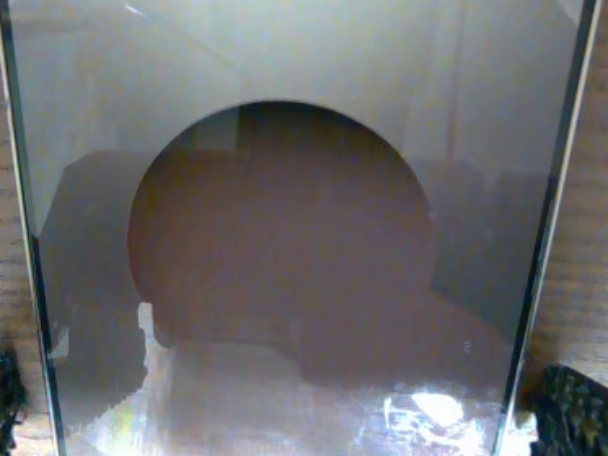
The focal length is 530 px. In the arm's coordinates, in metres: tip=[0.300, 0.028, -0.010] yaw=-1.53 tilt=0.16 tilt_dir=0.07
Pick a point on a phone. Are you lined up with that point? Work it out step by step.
Phone: pixel (294, 77)
Going straight down, the gripper lands at: (280, 394)
Gap right in the image ~ 0.001 m
Gap up in the image ~ 0.056 m
Image right, in the arm's axes = (cos(yaw), sin(yaw)) = (cos(-1.53), sin(-1.53)) = (0.041, -0.999)
Image up, in the arm's axes = (-sin(yaw), cos(yaw)) = (0.999, 0.041)
Move = gap right * image right + gap up * image up = 0.001 * (0.041, -0.999) + 0.056 * (0.999, 0.041) = (0.056, 0.001) m
Goal = tip + move = (0.300, 0.028) + (0.056, 0.001) = (0.356, 0.029) m
Distance to move = sqrt(0.056**2 + 0.001**2) = 0.056 m
Lined up (within 0.02 m)? 0.056 >= 0.02, so no
